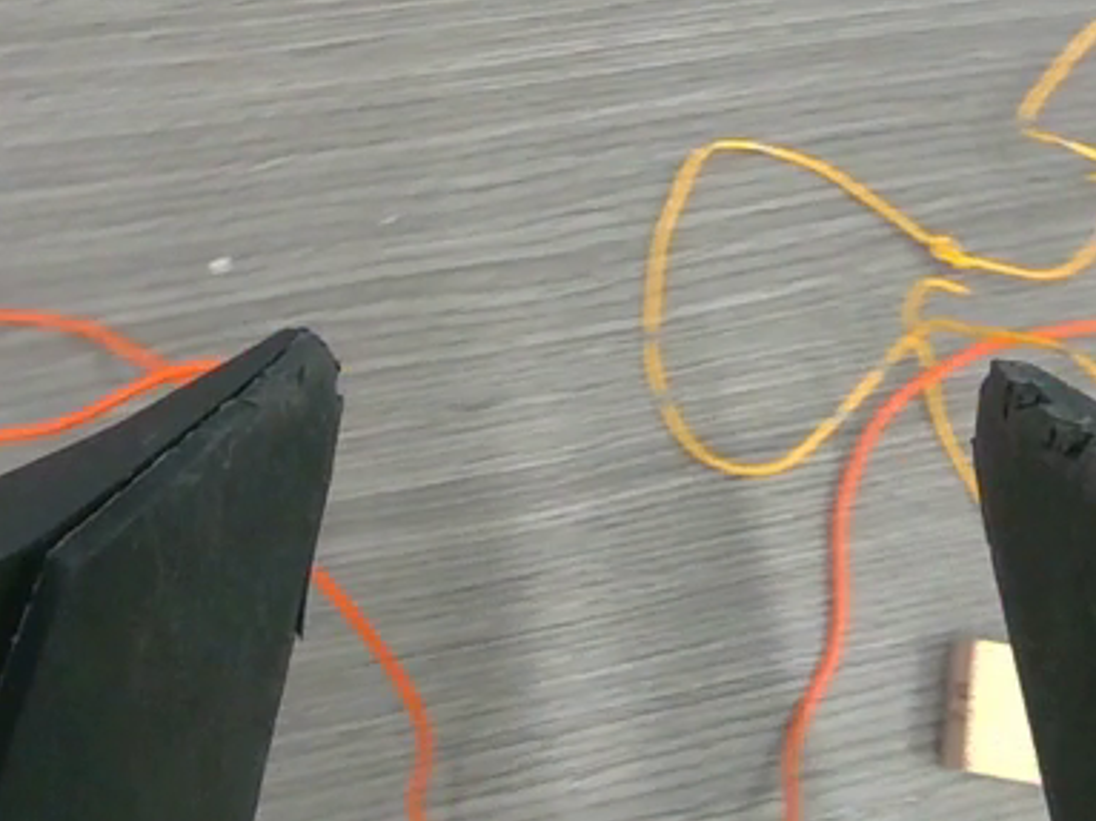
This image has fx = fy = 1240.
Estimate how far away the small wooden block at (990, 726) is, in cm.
22.7
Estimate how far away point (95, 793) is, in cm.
8.8
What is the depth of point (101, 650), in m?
0.09
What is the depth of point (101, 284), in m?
0.26
